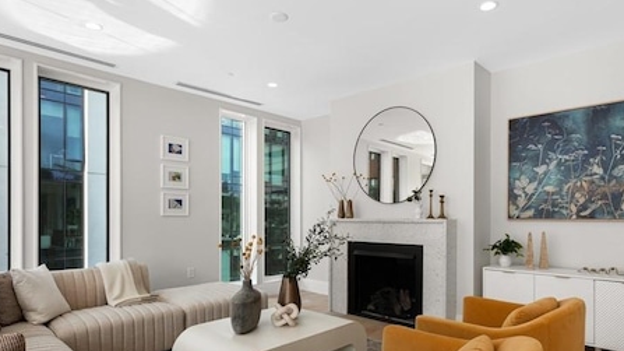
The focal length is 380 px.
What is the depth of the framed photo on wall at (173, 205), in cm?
450.8
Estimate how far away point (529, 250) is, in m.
3.637
